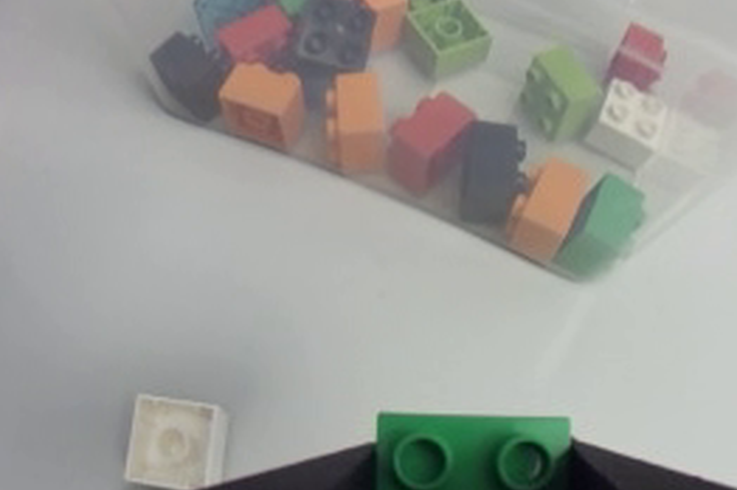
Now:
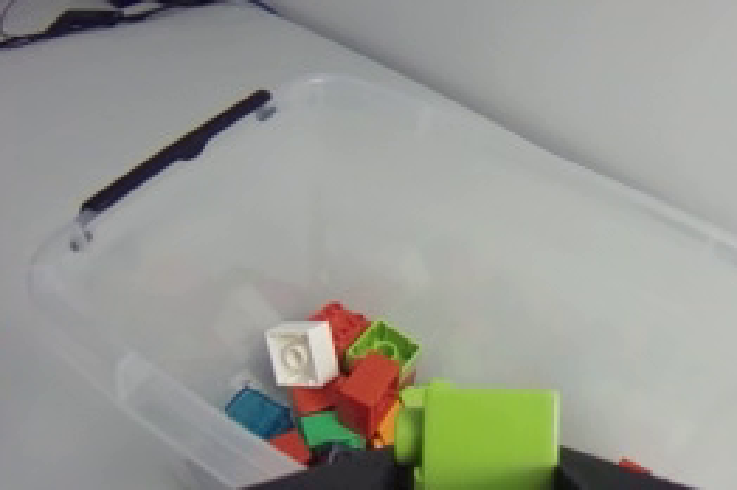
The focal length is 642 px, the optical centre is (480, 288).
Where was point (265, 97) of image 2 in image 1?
out of view
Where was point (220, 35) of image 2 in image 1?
out of view
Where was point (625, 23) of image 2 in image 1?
out of view
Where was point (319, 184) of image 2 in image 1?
out of view
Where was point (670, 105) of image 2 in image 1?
out of view
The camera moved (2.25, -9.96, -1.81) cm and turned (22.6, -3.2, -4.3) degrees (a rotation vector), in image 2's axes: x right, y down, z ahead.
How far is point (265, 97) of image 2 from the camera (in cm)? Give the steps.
Same point in image 1: out of view, so can't triangulate
Depth by eye ~ 27.6 cm
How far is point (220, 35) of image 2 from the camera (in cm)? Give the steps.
Same point in image 1: out of view, so can't triangulate
Depth by eye ~ 71.6 cm
